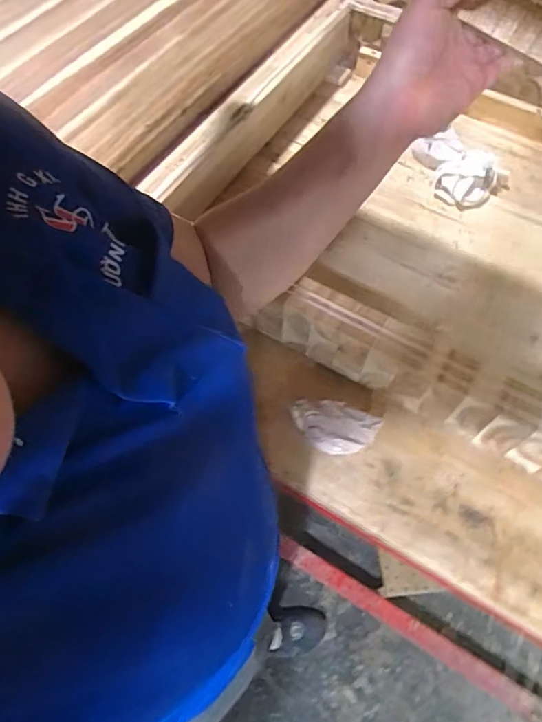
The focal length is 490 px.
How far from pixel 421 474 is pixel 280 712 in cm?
91.4

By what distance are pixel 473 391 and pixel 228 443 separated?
358mm

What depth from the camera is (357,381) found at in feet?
2.124

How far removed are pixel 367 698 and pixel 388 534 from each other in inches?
33.55

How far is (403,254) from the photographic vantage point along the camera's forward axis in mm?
781

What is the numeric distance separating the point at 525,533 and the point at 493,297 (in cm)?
34.5

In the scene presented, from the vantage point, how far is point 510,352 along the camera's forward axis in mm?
701

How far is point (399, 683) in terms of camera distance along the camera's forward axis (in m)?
1.195

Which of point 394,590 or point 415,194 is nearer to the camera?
point 415,194

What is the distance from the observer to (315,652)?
1218 mm

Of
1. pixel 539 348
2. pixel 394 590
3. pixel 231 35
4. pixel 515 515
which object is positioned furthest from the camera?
pixel 394 590

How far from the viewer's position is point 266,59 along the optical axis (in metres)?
0.818

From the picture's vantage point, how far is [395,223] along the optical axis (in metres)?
0.810

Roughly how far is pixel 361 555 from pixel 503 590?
809mm

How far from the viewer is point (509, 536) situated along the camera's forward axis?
0.579 m

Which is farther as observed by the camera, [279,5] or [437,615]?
[437,615]

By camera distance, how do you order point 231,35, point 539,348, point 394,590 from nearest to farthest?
point 539,348 < point 231,35 < point 394,590

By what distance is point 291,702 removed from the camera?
46.61 inches

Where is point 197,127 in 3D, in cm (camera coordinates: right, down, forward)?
(-10.8, -34.3, 71.9)

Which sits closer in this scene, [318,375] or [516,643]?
[318,375]

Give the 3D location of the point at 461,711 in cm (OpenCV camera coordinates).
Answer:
(45.9, 84.6, 118.3)

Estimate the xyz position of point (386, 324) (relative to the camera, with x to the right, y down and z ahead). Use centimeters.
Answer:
(13.9, -4.4, 59.0)

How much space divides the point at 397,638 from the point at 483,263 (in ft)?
3.180
